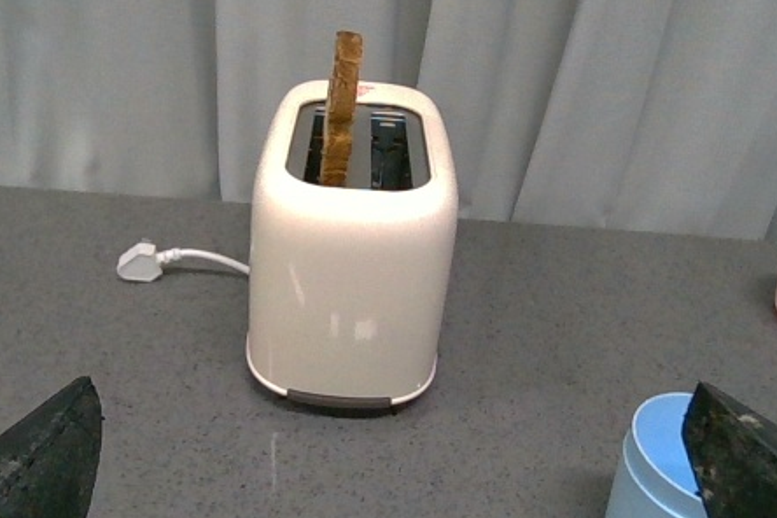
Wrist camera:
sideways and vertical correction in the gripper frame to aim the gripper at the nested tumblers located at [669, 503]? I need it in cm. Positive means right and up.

[16.1, -20.2]

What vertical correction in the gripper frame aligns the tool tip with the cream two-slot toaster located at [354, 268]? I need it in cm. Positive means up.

-14.0

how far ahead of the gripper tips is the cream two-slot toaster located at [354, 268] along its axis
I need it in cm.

28.8

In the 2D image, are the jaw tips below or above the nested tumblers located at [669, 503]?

above

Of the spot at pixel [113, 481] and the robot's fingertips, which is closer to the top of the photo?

the robot's fingertips

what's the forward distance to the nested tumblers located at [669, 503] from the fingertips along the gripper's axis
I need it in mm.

162

